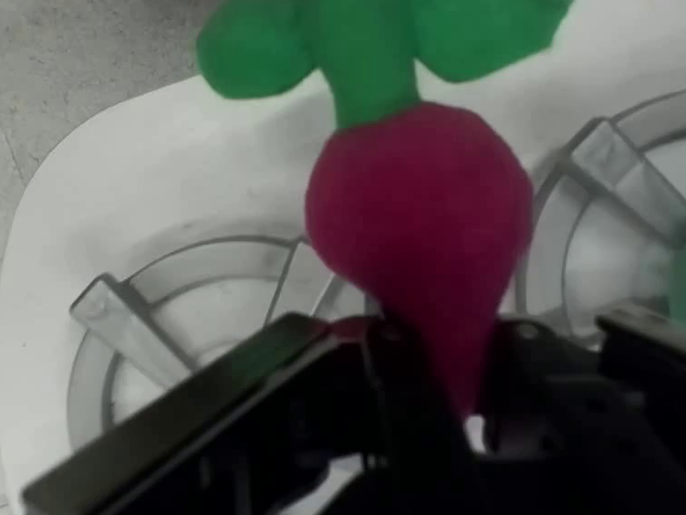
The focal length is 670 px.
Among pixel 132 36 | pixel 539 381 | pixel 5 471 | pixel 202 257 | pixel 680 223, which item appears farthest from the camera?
pixel 132 36

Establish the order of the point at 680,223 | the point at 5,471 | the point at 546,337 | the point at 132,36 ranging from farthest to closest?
the point at 132,36, the point at 5,471, the point at 680,223, the point at 546,337

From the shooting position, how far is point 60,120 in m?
0.68

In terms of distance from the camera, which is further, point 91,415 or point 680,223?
point 91,415

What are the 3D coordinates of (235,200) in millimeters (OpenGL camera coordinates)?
(-39, 21, -241)

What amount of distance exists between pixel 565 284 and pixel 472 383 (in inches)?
4.17

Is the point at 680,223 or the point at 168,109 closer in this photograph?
the point at 680,223

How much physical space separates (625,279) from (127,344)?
166 mm

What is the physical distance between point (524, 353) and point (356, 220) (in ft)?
0.15

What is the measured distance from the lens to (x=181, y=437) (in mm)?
96

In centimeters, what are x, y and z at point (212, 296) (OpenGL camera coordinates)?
(-4.7, -1.4, -23.8)

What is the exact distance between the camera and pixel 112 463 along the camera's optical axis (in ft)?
0.30

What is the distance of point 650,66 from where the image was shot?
226 millimetres

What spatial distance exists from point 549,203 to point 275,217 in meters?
0.09

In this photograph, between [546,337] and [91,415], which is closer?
[546,337]

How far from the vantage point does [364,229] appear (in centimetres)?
14.3

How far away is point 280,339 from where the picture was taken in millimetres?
124

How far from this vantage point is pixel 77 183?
0.797 feet

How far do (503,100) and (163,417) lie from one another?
169mm

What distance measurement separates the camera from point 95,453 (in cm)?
9.3

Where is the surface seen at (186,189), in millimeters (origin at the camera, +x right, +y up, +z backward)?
(-57, 25, -241)

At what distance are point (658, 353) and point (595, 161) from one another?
0.330 ft

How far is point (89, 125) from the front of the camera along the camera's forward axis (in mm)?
241
